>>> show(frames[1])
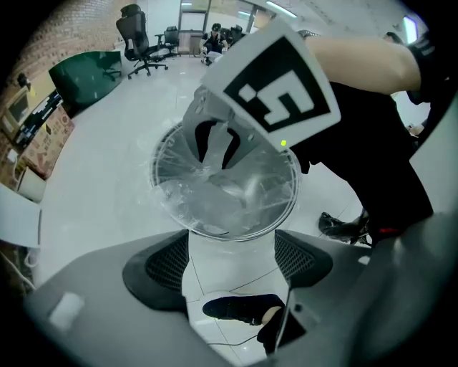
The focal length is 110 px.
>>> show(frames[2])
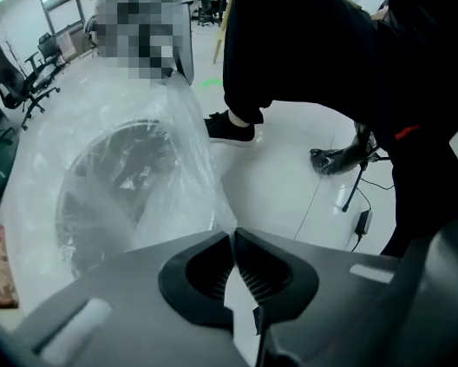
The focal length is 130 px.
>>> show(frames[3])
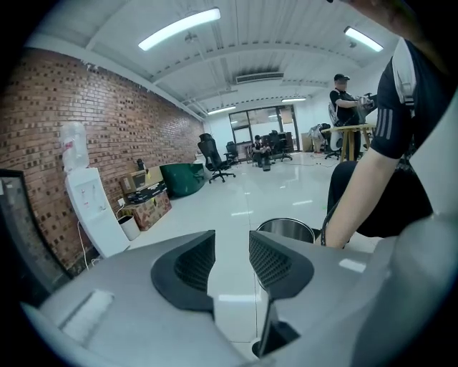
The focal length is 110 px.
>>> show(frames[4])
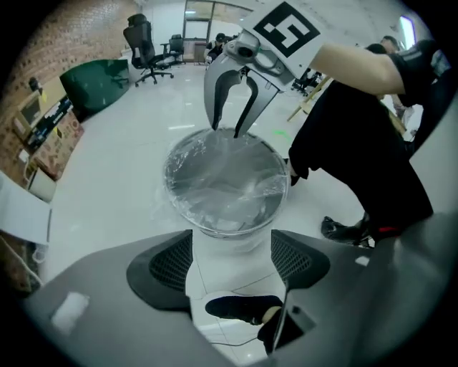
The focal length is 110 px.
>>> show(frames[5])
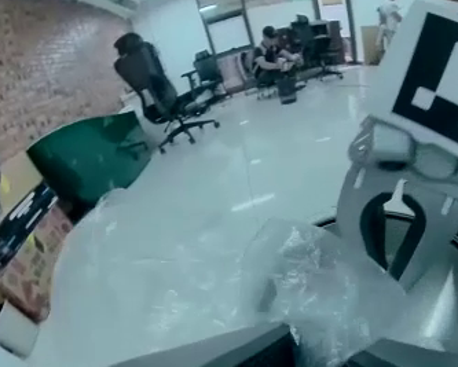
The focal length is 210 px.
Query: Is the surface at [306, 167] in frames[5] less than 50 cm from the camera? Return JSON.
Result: {"answer": false}
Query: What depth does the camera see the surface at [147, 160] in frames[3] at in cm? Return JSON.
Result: {"answer_cm": 165.2}
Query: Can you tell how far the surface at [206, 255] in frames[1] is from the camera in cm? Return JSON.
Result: {"answer_cm": 32.8}
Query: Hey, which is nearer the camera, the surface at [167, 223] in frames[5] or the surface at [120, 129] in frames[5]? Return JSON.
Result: {"answer": "surface at [167, 223] in frames[5]"}
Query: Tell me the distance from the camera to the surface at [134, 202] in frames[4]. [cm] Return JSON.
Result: {"answer_cm": 38.9}
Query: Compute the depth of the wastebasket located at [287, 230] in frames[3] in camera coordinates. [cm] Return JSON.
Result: {"answer_cm": 46.5}
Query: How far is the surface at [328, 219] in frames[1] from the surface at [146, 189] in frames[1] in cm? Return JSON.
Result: {"answer_cm": 87.5}
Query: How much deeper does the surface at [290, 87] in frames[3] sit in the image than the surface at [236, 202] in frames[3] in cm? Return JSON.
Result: {"answer_cm": 151.8}
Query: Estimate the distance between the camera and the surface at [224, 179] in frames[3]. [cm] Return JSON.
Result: {"answer_cm": 262.9}
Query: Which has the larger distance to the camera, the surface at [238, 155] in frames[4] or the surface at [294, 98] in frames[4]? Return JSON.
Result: {"answer": "surface at [294, 98] in frames[4]"}
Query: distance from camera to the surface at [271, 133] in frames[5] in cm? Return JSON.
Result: {"answer_cm": 153.8}
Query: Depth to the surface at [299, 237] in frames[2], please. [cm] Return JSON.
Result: {"answer_cm": 41.2}
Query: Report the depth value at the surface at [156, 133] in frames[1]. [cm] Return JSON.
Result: {"answer_cm": 52.0}
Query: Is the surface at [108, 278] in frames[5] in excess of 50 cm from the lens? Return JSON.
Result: {"answer": true}
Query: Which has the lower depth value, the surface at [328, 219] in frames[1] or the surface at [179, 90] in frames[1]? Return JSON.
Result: {"answer": "surface at [328, 219] in frames[1]"}
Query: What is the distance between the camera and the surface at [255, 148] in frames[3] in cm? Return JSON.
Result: {"answer_cm": 315.0}
